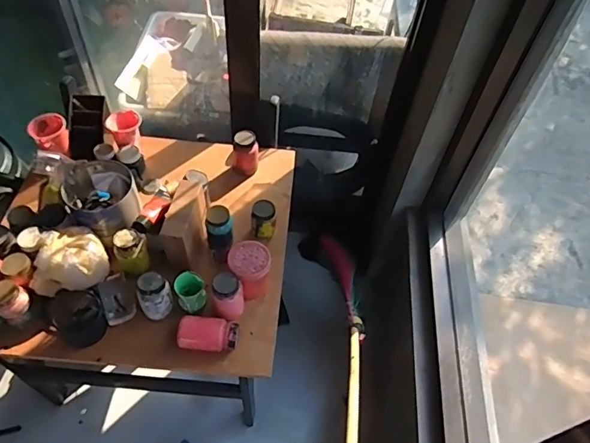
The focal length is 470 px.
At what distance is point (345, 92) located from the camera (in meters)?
1.42

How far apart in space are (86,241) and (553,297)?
5.413 ft

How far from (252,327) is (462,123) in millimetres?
672

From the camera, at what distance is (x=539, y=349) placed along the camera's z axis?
64.26 inches

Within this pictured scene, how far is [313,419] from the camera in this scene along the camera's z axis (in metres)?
1.38

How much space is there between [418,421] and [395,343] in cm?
27.9

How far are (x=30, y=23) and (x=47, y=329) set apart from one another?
0.99 m

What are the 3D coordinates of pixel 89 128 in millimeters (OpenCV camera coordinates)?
(-542, -245, 1245)

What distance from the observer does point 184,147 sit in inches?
52.16

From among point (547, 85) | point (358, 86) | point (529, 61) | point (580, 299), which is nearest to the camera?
point (529, 61)

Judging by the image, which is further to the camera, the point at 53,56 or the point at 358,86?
the point at 53,56

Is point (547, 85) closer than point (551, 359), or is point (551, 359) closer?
point (551, 359)

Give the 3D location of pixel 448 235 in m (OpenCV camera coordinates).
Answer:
(0.417, 0.037, 1.282)

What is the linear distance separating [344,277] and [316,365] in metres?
0.33

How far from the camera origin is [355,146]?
174.3 cm

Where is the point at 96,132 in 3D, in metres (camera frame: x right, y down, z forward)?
(-0.523, -0.234, 1.240)

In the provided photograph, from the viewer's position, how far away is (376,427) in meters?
1.31

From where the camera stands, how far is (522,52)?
3.043 ft

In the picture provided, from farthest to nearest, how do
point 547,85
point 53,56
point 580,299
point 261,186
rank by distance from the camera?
point 547,85 → point 580,299 → point 53,56 → point 261,186

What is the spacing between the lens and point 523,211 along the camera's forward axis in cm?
196.3

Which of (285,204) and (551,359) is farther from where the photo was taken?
(551,359)

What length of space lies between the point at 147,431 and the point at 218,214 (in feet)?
2.50

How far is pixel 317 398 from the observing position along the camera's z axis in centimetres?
140.9
